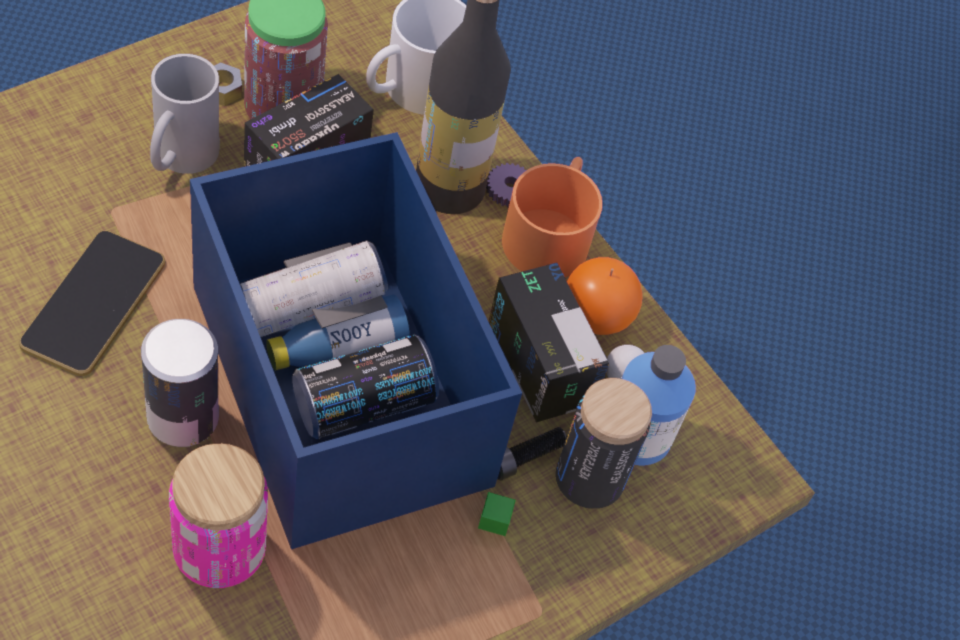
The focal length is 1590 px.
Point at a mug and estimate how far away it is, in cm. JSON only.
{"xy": [552, 210], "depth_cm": 167.6}
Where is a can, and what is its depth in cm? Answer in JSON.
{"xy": [181, 382], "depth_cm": 137.1}
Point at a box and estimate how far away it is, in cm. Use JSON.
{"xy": [308, 123], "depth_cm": 161.3}
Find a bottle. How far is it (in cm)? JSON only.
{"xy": [338, 337], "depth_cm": 149.6}
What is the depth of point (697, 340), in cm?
264.6
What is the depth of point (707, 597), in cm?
238.4
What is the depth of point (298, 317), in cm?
147.7
